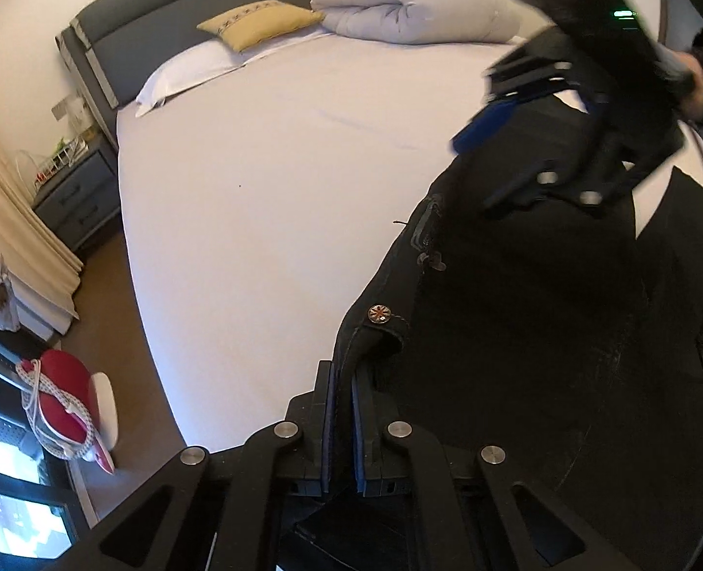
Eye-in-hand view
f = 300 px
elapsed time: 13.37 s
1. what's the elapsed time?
13.37 s
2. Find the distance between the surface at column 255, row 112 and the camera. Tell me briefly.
18.7 inches, roughly.
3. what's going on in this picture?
In a bedroom, one gripper holds the edge of a buttoned garment on a bed while a second gripper reaches in from the upper right.
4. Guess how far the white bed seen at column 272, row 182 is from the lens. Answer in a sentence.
I'd estimate 13.2 inches.
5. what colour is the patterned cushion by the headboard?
mustard yellow
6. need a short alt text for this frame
A gripper pinches the edge of a dark garment lying on a bed.
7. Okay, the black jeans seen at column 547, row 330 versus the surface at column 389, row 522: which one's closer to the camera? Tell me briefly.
The surface at column 389, row 522, it seems.
